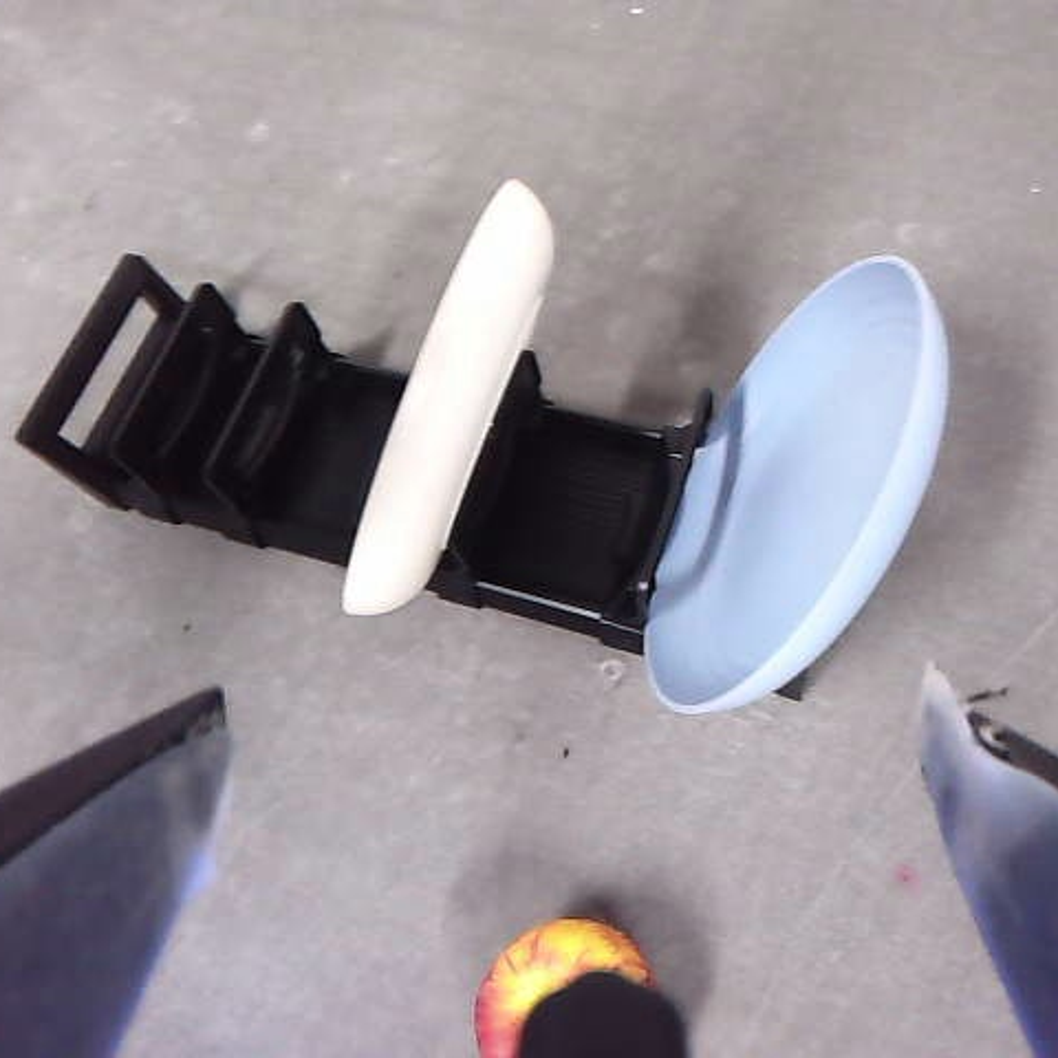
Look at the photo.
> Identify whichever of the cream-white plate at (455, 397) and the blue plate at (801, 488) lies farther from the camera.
the blue plate
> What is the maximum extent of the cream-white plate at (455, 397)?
roughly 7.0 inches
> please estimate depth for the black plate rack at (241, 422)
roughly 20.0 inches
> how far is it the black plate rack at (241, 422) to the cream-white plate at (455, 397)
roughly 8.2 inches
